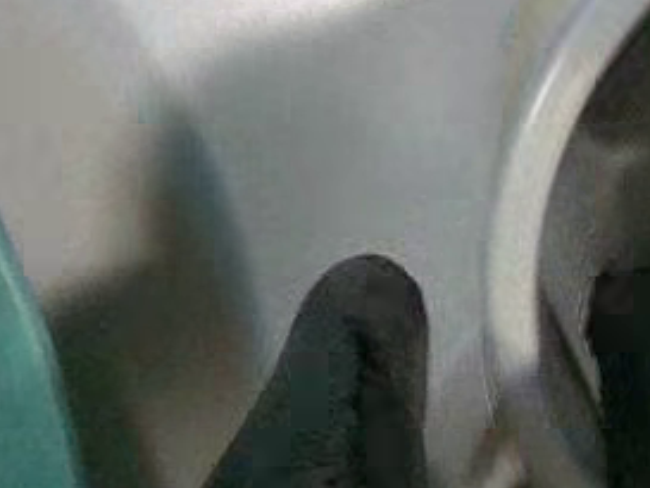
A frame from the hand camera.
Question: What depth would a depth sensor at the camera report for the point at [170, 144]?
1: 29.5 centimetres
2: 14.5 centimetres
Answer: 2

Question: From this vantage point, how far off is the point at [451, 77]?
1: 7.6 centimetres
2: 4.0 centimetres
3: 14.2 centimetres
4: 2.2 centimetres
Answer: 3

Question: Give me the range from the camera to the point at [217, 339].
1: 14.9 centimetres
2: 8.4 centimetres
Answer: 1

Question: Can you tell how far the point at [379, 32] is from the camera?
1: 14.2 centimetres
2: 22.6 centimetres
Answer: 1

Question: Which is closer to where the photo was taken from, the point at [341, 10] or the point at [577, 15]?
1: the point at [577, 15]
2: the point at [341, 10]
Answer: 1

